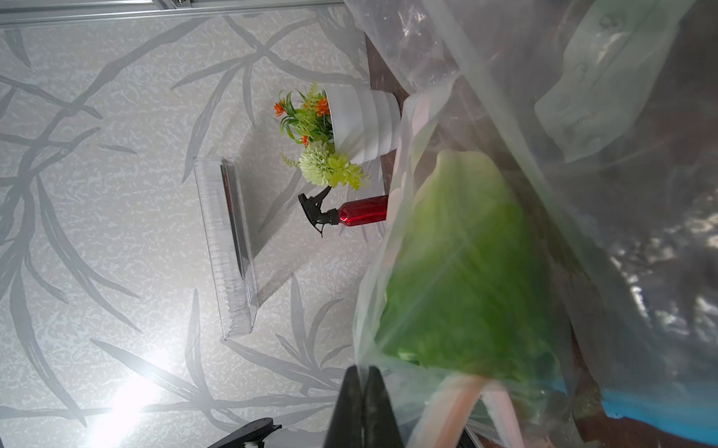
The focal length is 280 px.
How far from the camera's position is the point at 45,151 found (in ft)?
1.92

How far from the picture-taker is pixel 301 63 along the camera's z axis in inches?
25.43

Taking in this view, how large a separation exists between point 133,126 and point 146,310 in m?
0.39

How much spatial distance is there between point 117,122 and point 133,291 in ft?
1.16

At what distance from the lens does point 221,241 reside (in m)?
0.57

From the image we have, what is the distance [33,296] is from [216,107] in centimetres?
55.3

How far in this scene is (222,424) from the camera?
740mm

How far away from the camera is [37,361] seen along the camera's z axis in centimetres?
64.1

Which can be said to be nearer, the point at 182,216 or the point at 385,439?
the point at 385,439

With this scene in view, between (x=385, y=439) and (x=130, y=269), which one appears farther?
(x=130, y=269)

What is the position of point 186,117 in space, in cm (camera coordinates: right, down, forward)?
(-38.3, -22.2, 62.2)

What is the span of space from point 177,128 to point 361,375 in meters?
0.71

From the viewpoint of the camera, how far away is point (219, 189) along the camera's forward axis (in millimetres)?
549

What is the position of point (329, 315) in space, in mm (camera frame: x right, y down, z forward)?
(-78, 224, 748)

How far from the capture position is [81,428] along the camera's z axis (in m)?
0.68

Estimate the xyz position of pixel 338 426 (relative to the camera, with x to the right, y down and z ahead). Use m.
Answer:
(-0.005, 0.045, 0.068)

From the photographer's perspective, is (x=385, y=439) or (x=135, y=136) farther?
(x=135, y=136)

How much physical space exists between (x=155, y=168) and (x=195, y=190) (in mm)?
92

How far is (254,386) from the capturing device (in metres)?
0.74

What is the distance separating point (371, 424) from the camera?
0.227ft

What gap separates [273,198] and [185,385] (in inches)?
19.00

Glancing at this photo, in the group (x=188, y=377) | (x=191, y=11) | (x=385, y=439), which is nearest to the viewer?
(x=385, y=439)

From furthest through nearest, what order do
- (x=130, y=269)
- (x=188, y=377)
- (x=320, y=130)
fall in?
(x=188, y=377), (x=130, y=269), (x=320, y=130)
